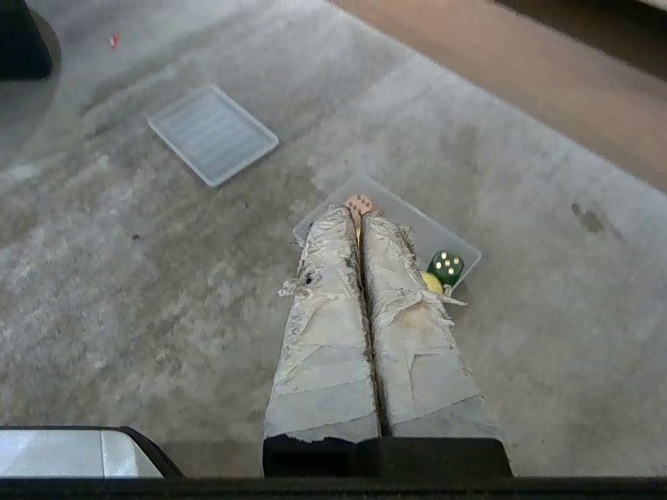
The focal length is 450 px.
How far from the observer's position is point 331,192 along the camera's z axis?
35.32 inches

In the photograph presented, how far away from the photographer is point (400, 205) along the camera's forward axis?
0.808m

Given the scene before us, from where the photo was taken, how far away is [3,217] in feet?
2.906

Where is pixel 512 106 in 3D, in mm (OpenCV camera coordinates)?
(400, -323, 1014)

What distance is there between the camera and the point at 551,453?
0.648 metres

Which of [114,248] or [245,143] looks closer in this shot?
[114,248]

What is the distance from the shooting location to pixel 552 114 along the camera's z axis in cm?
100.3

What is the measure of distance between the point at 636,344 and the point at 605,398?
4.47 inches

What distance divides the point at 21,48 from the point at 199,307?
814mm

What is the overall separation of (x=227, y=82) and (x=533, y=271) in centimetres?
81.1

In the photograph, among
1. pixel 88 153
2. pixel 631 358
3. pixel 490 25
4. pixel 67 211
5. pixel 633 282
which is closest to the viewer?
pixel 631 358

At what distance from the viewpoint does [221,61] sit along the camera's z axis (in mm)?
1127

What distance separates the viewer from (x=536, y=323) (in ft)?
2.455

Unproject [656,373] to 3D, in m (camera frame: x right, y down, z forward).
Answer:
(0.505, 0.195, 0.711)

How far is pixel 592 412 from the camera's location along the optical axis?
0.679m

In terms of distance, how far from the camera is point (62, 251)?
83.8 centimetres

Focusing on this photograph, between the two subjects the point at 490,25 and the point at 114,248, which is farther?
the point at 490,25

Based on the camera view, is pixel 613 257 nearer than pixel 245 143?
Yes

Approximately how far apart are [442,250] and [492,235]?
0.139 metres

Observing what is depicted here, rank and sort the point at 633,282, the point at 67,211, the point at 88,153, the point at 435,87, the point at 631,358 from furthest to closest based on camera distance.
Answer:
the point at 435,87 > the point at 88,153 > the point at 67,211 > the point at 633,282 > the point at 631,358

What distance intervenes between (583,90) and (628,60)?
6.66 inches

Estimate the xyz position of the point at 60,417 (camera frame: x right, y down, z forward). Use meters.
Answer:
(-0.431, 0.264, 0.680)

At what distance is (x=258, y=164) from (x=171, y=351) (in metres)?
0.423
